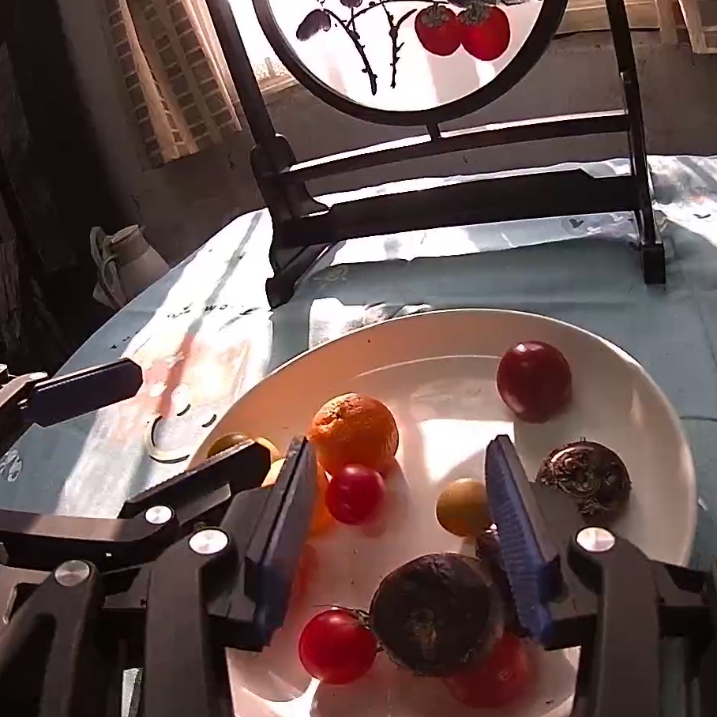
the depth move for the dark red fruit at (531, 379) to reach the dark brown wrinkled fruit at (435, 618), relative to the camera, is closer
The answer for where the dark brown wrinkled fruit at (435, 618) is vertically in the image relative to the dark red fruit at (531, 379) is down.
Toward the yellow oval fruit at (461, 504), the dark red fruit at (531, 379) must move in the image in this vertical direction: down.
